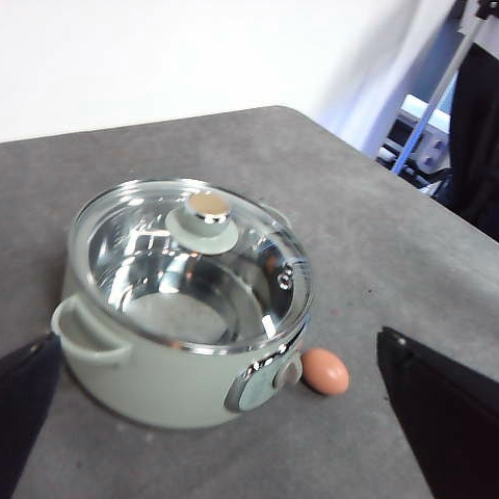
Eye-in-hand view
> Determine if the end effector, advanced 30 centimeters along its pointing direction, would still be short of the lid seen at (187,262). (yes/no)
Yes
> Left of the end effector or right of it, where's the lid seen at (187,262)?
Left
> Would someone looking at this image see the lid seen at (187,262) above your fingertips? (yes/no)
Yes
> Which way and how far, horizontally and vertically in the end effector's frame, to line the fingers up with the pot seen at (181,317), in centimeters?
4.6 centimeters to the left, then 20.3 centimeters down
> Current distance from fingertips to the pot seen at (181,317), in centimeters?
44.0 centimeters
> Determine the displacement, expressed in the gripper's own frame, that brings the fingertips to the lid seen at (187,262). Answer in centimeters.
3.9 centimeters to the left, then 14.3 centimeters down, then 41.7 centimeters forward
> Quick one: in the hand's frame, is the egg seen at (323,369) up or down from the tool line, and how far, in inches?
9.3 inches down
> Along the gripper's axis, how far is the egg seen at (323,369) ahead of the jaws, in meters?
0.330 meters
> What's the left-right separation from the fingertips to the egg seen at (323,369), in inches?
4.5 inches to the right
